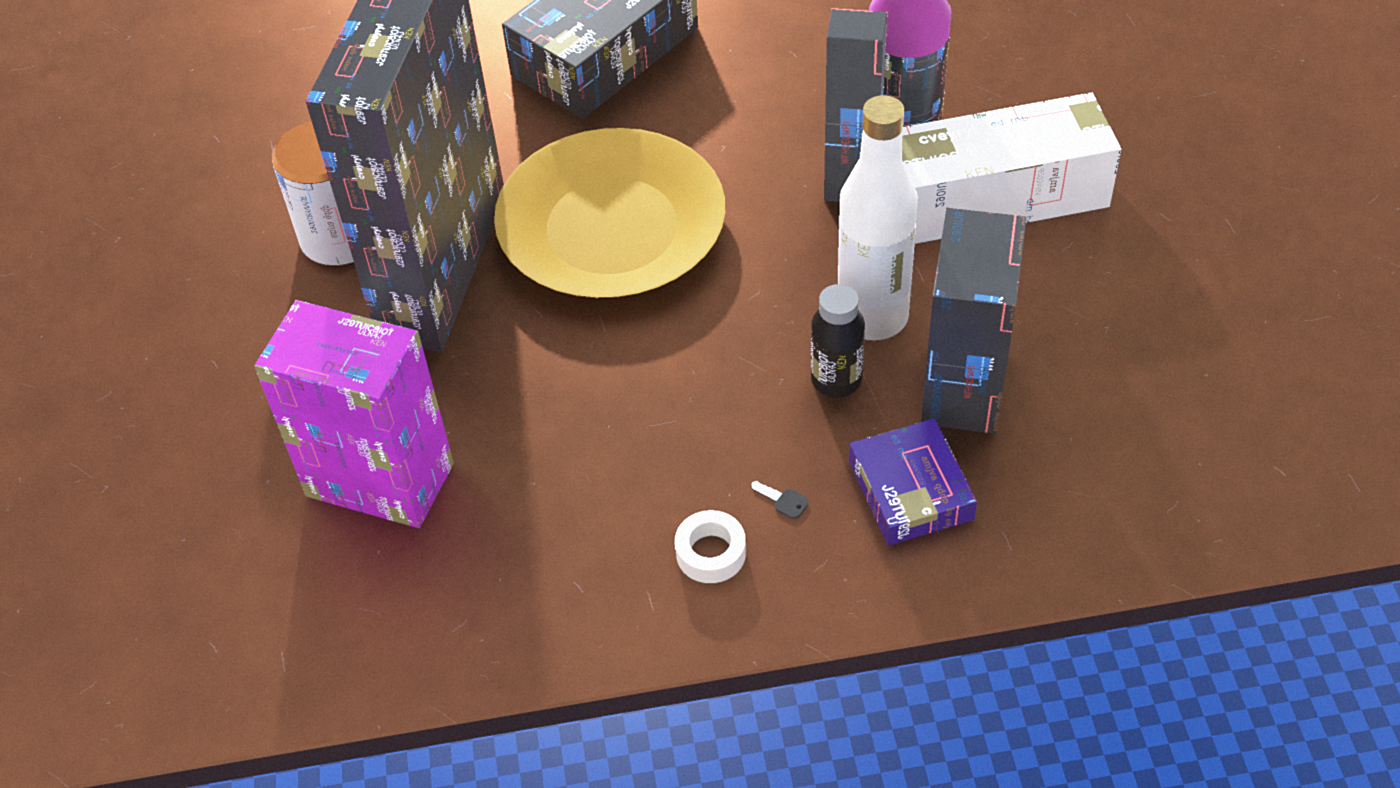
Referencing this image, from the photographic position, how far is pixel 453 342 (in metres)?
1.466

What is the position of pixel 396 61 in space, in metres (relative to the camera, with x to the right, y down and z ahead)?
(-0.221, -0.242, 1.271)

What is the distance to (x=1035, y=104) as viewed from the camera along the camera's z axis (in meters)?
1.506

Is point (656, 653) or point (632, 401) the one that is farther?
point (632, 401)

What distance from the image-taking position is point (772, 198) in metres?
1.551

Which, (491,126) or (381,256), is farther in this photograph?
(491,126)

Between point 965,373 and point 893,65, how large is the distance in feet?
1.013

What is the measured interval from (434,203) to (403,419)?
20.4 centimetres

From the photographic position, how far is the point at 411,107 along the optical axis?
1.302m

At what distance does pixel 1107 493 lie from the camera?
4.413 feet

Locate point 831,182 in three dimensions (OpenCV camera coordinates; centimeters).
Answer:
(11.5, -18.5, 152.6)

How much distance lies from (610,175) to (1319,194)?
0.623 m

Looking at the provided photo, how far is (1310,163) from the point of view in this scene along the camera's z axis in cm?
154.8

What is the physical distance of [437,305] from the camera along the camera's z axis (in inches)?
56.26

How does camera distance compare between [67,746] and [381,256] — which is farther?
[381,256]

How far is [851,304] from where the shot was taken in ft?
4.409

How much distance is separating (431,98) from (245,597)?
40.5 cm
